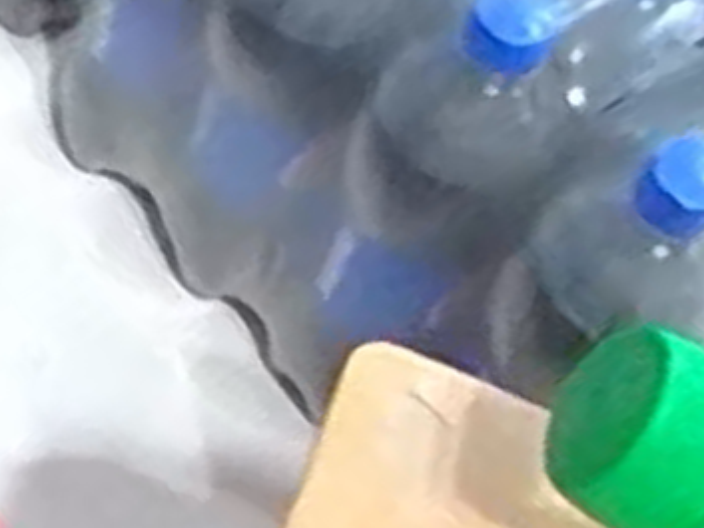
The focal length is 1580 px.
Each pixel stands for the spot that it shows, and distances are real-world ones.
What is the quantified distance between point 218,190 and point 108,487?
0.143m

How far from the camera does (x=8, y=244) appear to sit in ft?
2.532

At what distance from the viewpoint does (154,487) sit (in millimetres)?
718

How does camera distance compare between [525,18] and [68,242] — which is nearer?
[525,18]

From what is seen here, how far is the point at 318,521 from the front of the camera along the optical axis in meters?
0.277

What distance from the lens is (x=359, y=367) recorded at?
294mm

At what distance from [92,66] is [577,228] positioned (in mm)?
269

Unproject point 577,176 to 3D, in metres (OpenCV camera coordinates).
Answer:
(0.076, -0.031, 0.567)

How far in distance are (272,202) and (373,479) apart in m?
0.392

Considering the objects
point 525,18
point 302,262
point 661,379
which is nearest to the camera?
point 661,379

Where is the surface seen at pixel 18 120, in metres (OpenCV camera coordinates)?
(-0.172, -0.074, 0.804)

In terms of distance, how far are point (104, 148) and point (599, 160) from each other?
0.289 meters

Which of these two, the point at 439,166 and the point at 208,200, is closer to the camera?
the point at 439,166

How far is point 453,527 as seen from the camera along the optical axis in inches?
11.12

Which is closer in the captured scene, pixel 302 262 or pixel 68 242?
pixel 302 262

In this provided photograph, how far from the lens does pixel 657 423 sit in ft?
0.800

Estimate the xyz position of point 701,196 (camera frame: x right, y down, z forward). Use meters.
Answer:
(0.111, -0.023, 0.546)

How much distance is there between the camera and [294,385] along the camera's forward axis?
29.54 inches

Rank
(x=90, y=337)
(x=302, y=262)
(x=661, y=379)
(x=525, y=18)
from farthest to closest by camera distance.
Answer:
(x=90, y=337) → (x=302, y=262) → (x=525, y=18) → (x=661, y=379)

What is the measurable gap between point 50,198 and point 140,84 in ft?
0.348

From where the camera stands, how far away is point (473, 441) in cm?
29.4

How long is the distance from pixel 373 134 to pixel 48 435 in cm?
22.6

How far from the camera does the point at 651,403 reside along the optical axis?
0.244 m
